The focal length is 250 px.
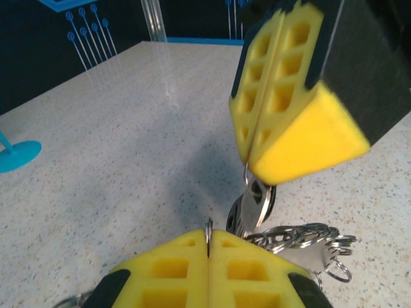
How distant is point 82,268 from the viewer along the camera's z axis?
0.232 m

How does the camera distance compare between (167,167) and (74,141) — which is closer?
(167,167)

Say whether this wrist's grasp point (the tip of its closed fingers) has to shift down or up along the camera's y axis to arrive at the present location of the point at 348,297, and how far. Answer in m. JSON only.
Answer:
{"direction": "down", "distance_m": 0.075}

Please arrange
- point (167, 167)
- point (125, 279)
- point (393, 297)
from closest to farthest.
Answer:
point (125, 279)
point (393, 297)
point (167, 167)

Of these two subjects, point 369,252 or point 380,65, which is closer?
point 380,65

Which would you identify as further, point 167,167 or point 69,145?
point 69,145

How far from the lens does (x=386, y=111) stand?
9.0 cm

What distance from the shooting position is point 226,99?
436 mm

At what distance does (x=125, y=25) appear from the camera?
2.352ft

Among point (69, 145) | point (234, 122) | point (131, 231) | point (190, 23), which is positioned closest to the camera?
point (234, 122)

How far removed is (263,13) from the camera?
126mm

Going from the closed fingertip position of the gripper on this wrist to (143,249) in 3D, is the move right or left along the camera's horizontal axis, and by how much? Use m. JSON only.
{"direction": "left", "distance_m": 0.060}

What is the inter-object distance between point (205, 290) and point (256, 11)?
0.424ft

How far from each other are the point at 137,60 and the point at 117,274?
2.201 ft

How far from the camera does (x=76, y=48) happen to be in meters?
0.611

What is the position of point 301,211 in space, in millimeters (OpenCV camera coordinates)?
(96, 58, 248)

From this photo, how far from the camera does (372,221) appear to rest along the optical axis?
0.755 feet

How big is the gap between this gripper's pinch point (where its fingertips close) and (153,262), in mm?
28

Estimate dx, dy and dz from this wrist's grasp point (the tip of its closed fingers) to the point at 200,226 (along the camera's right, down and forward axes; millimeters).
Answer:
(-7, 39, 157)

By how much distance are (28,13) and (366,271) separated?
699 millimetres

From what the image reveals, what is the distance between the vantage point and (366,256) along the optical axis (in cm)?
20.7

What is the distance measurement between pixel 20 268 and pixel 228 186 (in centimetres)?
22.3

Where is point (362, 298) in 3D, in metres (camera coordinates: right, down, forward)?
(0.117, 0.108, 0.185)

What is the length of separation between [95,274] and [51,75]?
0.522 meters

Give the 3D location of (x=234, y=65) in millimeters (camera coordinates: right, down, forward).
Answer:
(64, -194, 547)

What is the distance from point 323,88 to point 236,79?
0.049 m

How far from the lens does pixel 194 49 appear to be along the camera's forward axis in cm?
65.9
